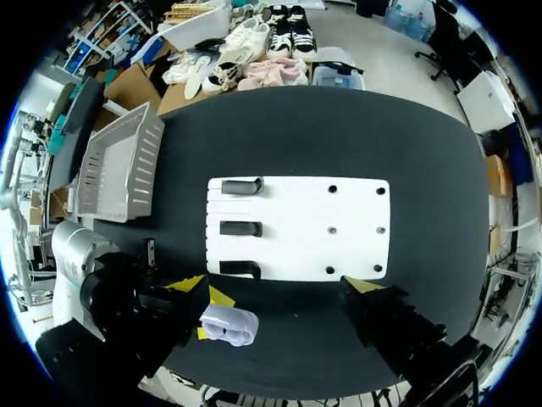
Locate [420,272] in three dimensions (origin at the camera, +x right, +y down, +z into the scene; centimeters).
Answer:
(26.8, 11.0, 23.4)

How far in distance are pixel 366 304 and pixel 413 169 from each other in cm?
30.3

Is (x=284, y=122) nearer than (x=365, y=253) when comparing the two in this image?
No

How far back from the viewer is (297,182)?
0.27 meters

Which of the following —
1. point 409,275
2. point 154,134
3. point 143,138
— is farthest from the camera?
point 154,134

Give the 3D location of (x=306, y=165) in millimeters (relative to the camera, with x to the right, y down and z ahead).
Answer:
(50, -74, 272)

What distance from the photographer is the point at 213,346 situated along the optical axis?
0.28m

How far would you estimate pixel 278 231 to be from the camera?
0.27 metres

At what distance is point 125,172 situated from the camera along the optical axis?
0.34 metres

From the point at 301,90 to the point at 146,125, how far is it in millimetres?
313

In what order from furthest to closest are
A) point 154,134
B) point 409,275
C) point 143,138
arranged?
point 154,134 > point 143,138 > point 409,275

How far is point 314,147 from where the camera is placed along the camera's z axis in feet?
0.89

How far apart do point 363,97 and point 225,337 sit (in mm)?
416

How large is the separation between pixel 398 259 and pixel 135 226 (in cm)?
54.1

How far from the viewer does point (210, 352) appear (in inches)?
11.16

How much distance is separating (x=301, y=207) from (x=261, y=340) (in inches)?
10.01

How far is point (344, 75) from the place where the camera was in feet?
2.52

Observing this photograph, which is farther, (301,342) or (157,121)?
(157,121)

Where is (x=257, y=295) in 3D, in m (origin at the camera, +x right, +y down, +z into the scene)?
(-0.028, 0.138, 0.275)

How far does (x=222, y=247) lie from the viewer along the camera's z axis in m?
0.28

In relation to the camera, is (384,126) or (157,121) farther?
(157,121)

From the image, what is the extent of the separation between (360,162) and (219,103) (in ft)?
0.96

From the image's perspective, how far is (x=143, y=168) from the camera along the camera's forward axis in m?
0.28
